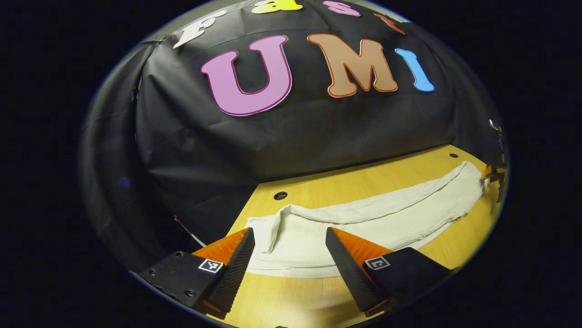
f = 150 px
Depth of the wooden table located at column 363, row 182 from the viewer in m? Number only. 0.447
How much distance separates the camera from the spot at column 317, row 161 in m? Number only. 0.531
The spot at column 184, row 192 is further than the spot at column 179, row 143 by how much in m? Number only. 0.069
